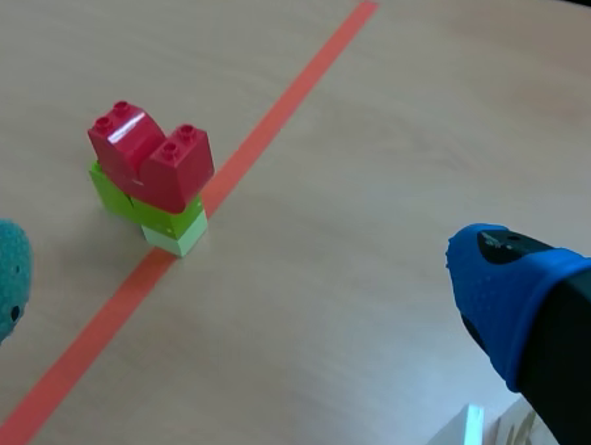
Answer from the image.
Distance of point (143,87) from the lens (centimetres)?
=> 46.9cm
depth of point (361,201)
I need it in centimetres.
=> 39.1cm
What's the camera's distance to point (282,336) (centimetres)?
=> 32.5cm
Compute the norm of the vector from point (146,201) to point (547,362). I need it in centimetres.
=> 27.3cm
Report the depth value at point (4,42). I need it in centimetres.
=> 51.2cm
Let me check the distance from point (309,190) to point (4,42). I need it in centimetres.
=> 36.2cm
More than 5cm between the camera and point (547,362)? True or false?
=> true
